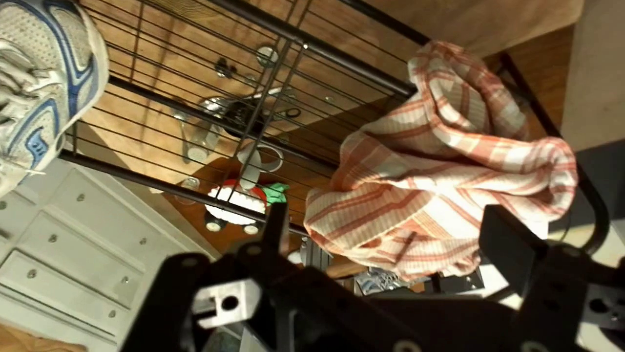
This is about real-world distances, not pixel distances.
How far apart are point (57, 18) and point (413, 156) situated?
0.38 meters

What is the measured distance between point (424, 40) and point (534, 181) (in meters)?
0.23

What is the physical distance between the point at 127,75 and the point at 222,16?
25.7 centimetres

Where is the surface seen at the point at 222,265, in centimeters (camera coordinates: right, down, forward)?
(-3.0, 2.8, 11.5)

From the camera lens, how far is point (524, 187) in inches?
15.26

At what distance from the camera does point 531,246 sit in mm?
125

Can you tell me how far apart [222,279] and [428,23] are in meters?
0.67

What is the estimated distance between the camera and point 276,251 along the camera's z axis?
11.6cm

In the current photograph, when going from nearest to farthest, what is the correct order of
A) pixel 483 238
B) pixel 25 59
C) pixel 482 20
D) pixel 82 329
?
pixel 483 238, pixel 25 59, pixel 482 20, pixel 82 329

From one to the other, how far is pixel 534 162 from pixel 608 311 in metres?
0.33

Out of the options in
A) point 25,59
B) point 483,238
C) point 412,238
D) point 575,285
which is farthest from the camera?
point 412,238

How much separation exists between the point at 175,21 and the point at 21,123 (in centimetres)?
39.2

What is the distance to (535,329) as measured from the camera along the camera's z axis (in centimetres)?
7.4

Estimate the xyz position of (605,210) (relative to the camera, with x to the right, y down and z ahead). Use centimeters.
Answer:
(34.6, 4.0, 42.6)

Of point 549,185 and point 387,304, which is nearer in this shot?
point 387,304

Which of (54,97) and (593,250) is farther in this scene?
(593,250)

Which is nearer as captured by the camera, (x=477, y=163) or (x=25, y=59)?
(x=25, y=59)

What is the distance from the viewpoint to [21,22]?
0.928ft

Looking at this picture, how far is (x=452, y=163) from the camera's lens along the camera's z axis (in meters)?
0.42

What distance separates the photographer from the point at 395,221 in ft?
1.47

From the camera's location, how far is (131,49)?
2.238 feet

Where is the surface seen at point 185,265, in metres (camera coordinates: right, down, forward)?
(-0.038, 0.026, 0.104)

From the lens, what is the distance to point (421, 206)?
432 millimetres
